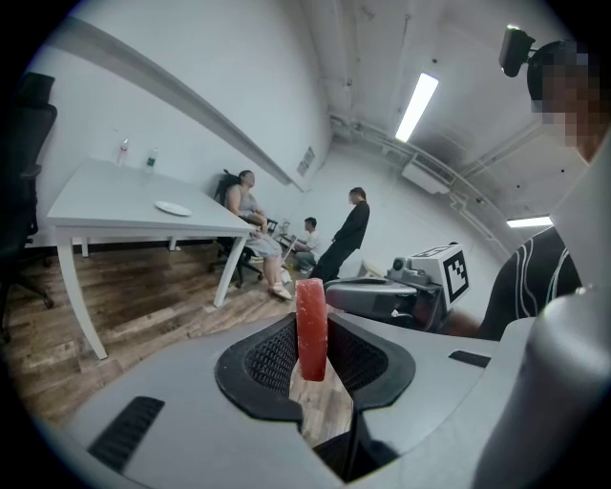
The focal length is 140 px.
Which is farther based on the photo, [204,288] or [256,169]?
[256,169]

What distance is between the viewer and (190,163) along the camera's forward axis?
1.052 meters

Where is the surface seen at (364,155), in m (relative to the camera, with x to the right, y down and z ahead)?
(1.305, -2.122, 2.998)

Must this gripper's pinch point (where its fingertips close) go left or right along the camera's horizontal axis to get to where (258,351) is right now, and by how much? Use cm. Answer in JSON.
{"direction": "left", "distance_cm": 3.3}

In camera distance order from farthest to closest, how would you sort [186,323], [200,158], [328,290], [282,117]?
[282,117]
[200,158]
[186,323]
[328,290]

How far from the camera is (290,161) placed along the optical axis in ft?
7.383

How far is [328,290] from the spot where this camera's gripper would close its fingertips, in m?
0.056

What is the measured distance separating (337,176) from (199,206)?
3.104m

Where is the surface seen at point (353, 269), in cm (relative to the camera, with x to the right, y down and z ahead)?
(100.6, 57.6, 316.4)

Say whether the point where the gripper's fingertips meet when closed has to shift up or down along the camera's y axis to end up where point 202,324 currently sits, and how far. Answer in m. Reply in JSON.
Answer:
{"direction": "down", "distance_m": 0.524}

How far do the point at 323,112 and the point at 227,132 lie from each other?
1.894 metres

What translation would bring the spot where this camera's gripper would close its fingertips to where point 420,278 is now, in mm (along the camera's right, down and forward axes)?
(142, -7, 55)

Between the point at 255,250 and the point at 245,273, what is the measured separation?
546 millimetres

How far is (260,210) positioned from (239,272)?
0.774m

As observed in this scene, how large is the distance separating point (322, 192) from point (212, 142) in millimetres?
2515

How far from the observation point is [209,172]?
1292mm

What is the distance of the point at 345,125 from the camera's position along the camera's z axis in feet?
8.007

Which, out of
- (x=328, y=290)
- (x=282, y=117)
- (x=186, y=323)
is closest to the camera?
(x=328, y=290)

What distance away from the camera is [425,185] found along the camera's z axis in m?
2.438

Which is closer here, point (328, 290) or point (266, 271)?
point (328, 290)

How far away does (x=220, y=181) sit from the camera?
1349 mm

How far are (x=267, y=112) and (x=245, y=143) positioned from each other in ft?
1.502

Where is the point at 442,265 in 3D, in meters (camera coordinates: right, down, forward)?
(0.172, 0.027, 0.147)

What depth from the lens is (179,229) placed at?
0.472 m

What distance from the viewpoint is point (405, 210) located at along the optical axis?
2.850m

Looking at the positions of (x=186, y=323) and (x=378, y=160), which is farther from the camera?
(x=378, y=160)

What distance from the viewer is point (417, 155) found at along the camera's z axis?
2055 mm
